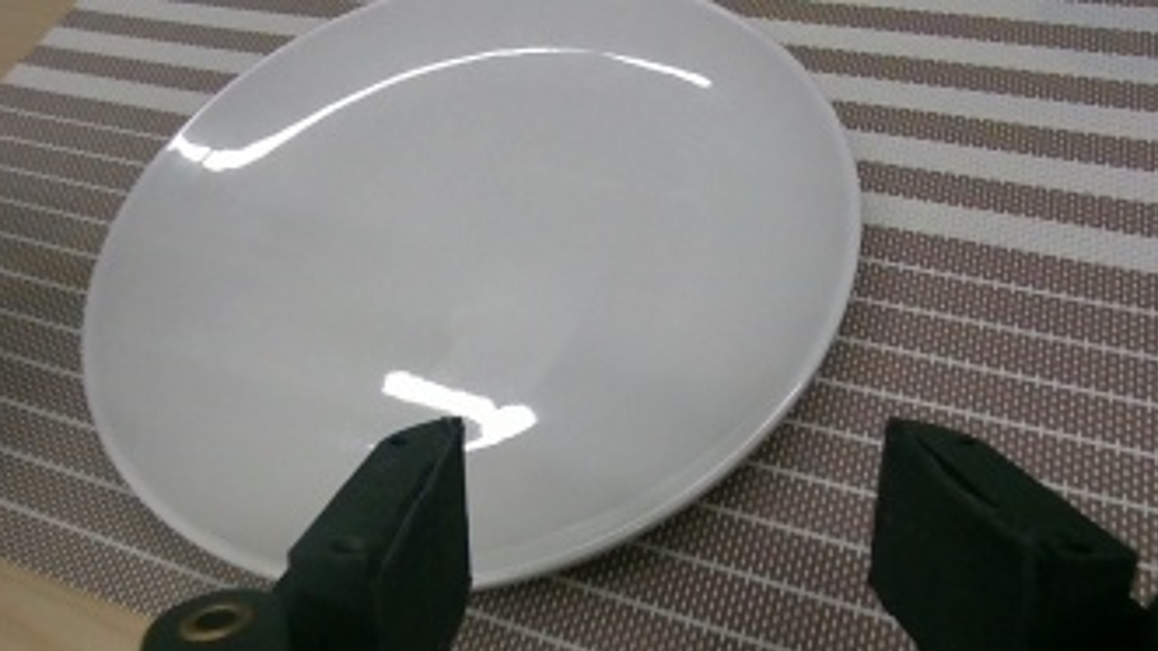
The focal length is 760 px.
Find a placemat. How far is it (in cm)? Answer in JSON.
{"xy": [1100, 313], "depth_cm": 17.9}
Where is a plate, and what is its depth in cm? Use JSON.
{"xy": [498, 218], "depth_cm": 21.4}
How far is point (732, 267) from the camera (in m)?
0.19
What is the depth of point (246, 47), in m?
0.28
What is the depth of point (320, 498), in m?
0.17
